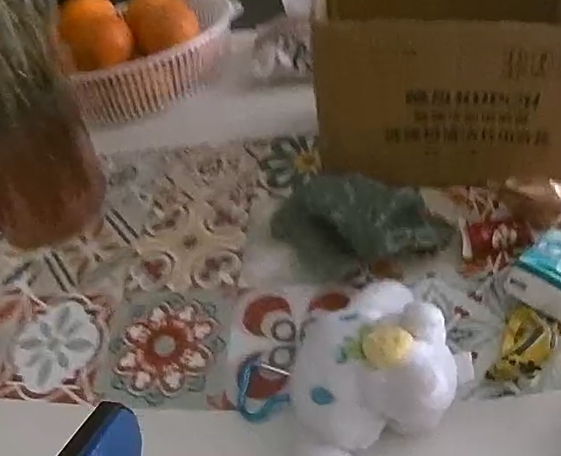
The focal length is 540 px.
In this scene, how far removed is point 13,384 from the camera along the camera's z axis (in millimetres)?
353

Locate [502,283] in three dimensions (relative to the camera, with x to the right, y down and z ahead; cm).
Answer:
(15.8, 3.9, 35.8)

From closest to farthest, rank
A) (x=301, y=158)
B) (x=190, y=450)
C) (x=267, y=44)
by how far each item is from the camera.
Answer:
(x=190, y=450)
(x=301, y=158)
(x=267, y=44)

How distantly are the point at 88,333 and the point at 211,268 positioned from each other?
108 mm

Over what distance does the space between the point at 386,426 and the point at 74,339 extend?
0.23 metres

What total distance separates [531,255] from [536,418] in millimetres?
107

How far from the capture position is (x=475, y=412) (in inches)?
11.40

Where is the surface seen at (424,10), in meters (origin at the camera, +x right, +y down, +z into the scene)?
(0.131, -0.210, 0.469)

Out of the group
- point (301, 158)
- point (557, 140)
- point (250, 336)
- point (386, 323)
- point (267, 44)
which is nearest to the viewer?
point (386, 323)

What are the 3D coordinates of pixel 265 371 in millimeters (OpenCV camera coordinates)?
(-11, 92, 335)

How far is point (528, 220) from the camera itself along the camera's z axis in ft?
1.25

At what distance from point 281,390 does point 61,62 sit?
32.9cm

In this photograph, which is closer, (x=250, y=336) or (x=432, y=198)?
(x=250, y=336)

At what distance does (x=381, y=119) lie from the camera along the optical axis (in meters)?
0.40

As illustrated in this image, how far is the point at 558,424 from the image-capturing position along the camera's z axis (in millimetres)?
272

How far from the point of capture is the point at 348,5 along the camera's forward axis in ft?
1.57

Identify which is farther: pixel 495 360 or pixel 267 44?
pixel 267 44

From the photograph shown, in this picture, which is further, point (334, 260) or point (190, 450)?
point (334, 260)

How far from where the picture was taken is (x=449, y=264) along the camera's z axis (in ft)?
1.24

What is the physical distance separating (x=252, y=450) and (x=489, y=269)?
0.694 ft

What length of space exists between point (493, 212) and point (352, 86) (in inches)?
6.01

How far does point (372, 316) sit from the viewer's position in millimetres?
294

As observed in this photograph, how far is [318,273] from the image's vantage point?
0.39m
